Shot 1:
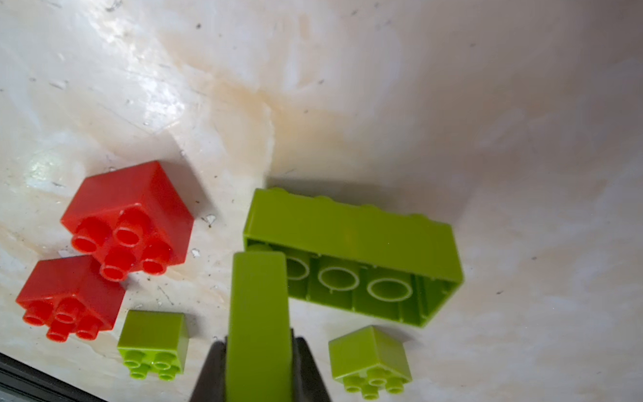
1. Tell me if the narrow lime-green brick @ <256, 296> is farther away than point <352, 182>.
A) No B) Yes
A
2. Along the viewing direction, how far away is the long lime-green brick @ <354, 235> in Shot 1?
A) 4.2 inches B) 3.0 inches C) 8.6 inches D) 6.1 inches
A
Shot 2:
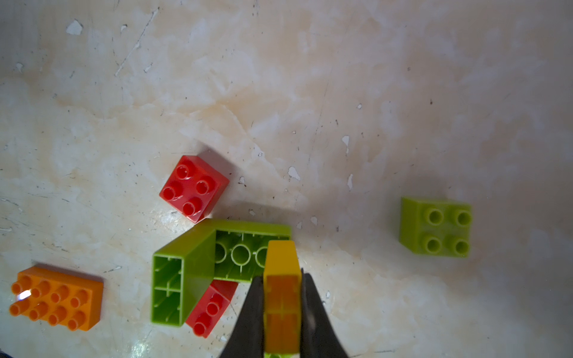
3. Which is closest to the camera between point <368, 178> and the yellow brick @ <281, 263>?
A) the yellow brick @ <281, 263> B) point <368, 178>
A
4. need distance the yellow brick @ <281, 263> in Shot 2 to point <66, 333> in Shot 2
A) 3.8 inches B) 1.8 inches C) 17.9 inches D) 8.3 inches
D
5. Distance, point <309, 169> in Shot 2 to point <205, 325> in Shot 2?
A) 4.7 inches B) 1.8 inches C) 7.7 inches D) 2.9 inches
A
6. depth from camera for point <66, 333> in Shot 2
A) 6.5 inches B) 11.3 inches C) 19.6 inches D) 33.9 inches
A
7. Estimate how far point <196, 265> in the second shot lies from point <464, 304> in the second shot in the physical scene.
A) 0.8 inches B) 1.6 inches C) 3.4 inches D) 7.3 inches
D
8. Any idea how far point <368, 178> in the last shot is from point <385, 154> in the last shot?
0.8 inches
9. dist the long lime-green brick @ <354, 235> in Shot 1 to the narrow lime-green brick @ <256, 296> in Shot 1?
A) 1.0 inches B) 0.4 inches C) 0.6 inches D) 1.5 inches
D
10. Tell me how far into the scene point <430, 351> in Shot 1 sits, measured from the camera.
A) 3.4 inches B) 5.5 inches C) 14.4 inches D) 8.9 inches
D
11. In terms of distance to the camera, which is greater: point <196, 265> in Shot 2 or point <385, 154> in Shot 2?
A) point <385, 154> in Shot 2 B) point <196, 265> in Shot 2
A
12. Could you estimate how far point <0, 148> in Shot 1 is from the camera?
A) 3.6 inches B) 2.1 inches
A
